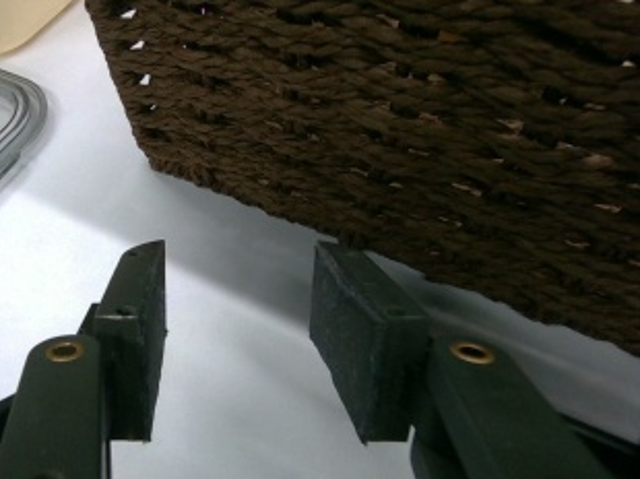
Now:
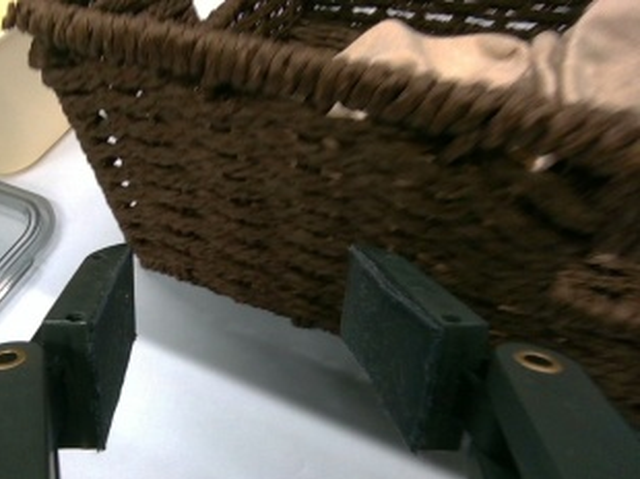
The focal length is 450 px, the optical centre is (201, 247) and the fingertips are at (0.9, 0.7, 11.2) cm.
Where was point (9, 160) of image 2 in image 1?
out of view
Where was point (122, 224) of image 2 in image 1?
[135, 127]
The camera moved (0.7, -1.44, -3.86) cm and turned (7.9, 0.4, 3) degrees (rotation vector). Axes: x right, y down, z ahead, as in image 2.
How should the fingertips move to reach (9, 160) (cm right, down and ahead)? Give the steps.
Match in image 1: out of view, so can't triangulate
Estimated depth ≈ 26.4 cm
Right of the camera = (x - centre x) × depth / focal length = (9 - 201) × 26.4 / 450 = -11.3 cm
Down from the camera = (y - centre y) × depth / focal length = (160 - 247) × 26.4 / 450 = -5.1 cm
Offset = (right, down, depth) - fingertips = (-11.3, -5.1, 26.4) - (0.9, 0.7, 11.2) = (-12.2, -5.8, 15.2) cm
Is that point where the fingertips would close? no
